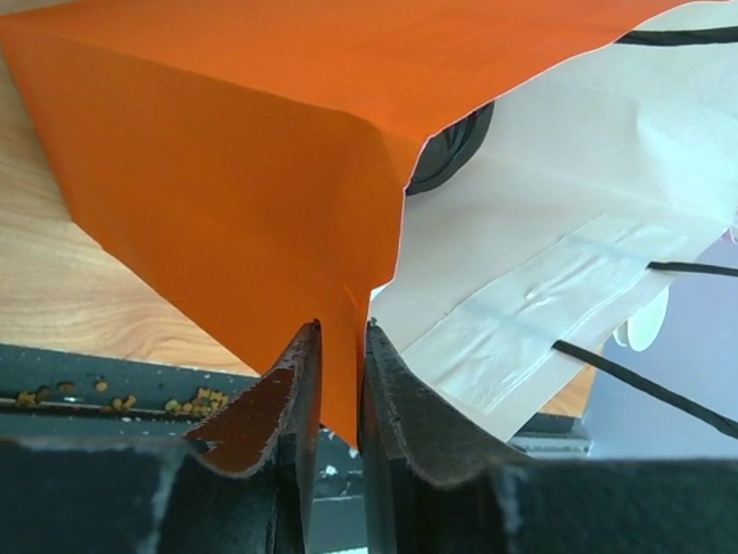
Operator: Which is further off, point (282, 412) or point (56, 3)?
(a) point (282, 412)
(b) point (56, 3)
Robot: b
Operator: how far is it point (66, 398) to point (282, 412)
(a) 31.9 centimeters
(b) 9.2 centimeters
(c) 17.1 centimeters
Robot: a
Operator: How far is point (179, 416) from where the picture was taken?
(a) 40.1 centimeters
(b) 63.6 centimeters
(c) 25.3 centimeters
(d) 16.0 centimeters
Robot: a
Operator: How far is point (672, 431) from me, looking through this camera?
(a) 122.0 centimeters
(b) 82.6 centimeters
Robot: b
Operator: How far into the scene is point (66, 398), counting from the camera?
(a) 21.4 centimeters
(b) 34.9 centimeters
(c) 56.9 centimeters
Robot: b
